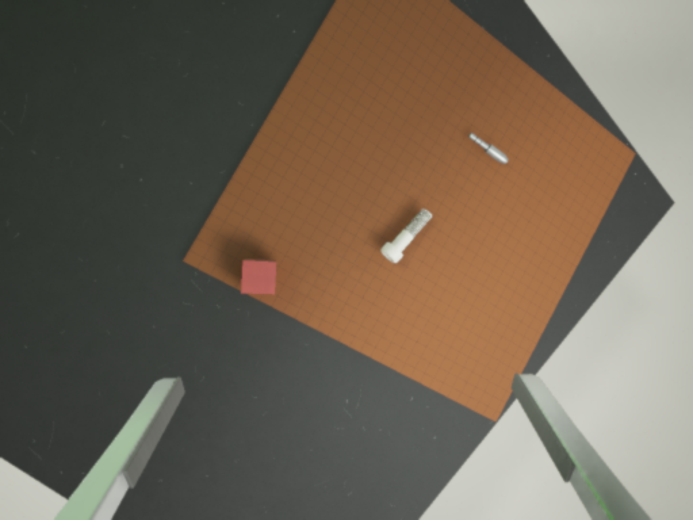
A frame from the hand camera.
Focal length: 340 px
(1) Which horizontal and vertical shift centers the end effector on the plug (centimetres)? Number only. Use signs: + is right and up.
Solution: 18.2, 2.2
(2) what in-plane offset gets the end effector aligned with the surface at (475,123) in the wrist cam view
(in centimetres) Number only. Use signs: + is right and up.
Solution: 16.7, 5.1
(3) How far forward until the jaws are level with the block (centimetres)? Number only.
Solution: 23.6
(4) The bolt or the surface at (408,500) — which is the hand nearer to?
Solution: bolt
